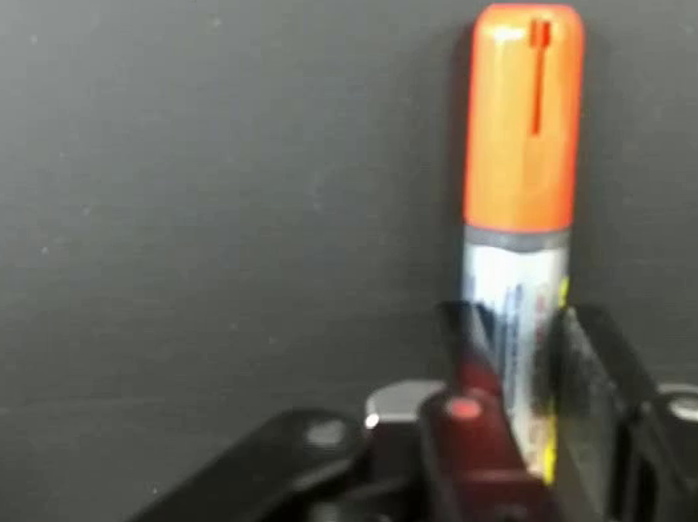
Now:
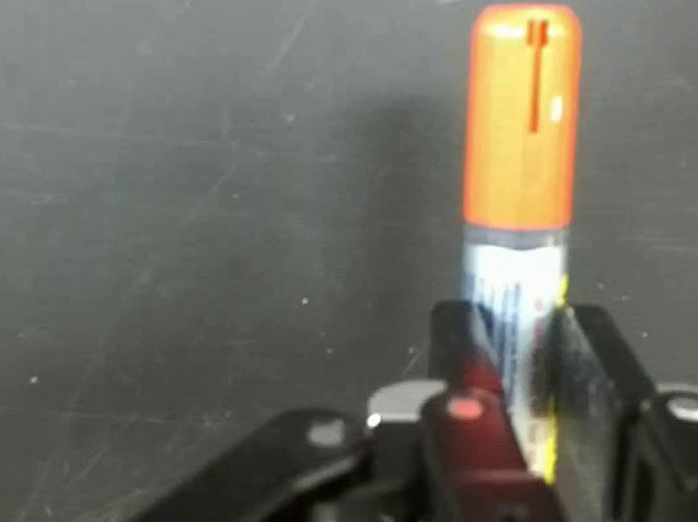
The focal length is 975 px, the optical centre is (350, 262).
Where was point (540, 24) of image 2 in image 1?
moved
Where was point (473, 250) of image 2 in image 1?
moved
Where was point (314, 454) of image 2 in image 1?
on the gripper
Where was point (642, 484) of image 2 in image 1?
on the gripper
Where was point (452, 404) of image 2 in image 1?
on the gripper
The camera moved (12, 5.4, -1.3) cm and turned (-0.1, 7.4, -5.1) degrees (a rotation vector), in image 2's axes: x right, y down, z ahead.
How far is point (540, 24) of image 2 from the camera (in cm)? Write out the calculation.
Match in image 1: it moved, so can't triangulate
Depth ≈ 15.8 cm
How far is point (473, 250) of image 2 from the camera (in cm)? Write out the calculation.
Match in image 1: it moved, so can't triangulate
Depth ≈ 17.0 cm
